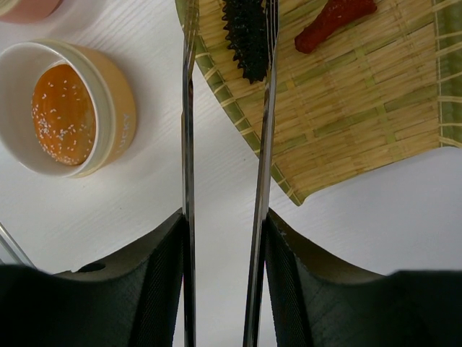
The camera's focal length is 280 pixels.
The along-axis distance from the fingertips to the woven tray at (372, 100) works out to 9.3 cm.
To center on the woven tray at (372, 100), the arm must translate right.
